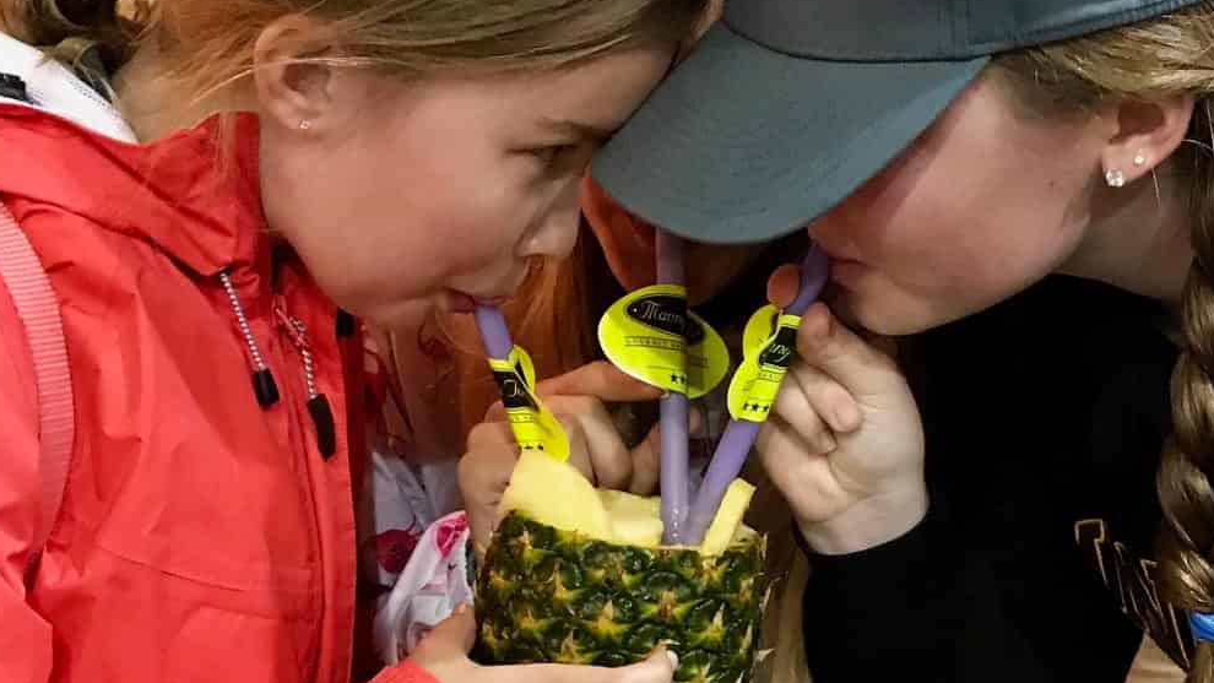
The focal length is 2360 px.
Query: Along the viewing direction, how far away is the purple drinking straw at x=673, y=413 in inches? Digits only.
Result: 37.5
